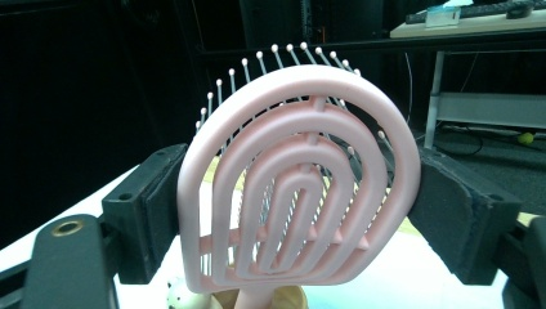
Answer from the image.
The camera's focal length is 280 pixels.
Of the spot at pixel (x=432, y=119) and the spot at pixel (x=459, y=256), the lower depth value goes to the spot at pixel (x=459, y=256).
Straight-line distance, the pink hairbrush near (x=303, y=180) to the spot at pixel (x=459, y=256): 0.05 meters.
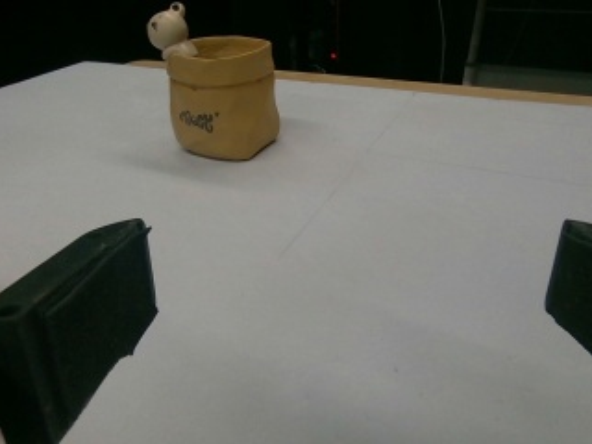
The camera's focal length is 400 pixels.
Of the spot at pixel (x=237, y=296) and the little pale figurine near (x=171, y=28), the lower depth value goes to the spot at pixel (x=237, y=296).
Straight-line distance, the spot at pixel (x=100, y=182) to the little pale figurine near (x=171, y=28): 0.12 meters.
